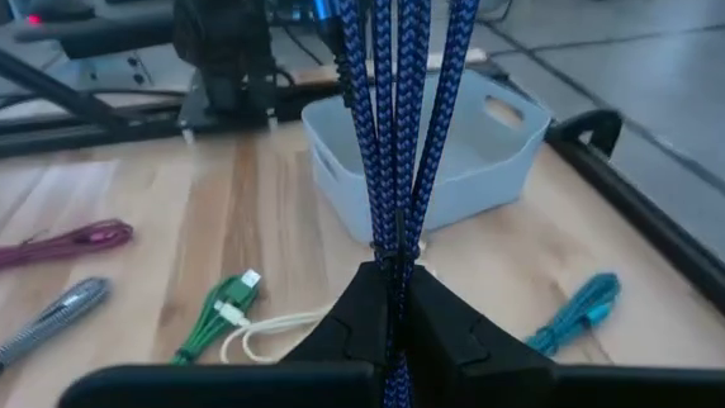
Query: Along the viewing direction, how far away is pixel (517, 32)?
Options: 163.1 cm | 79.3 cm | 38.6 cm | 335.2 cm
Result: 335.2 cm
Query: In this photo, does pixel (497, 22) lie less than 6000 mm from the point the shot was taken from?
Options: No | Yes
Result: Yes
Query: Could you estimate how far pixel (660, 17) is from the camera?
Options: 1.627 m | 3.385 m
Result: 3.385 m
